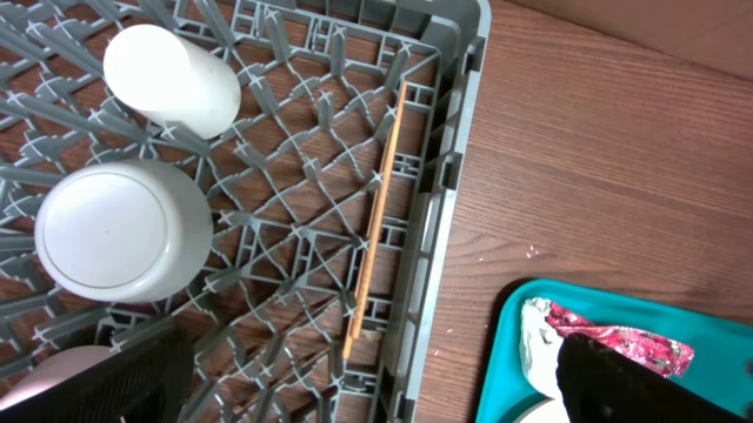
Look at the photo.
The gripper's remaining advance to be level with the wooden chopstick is 25 cm.
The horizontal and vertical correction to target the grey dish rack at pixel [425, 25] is 4 cm right and 7 cm up.
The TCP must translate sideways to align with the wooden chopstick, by 1 cm right.
